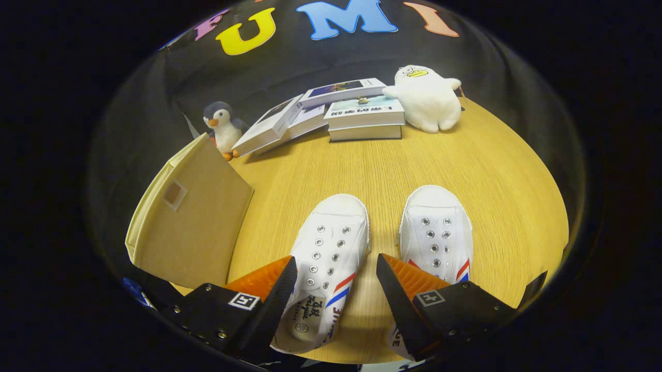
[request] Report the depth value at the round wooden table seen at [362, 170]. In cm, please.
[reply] About 28.8 centimeters.
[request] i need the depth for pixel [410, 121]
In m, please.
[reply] About 0.324 meters.
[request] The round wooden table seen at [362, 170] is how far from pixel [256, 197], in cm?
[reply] About 22.5 centimeters.
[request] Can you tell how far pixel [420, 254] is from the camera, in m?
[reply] About 0.137 meters.
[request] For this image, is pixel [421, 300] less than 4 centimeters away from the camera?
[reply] No.
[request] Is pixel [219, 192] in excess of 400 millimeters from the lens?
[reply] No.
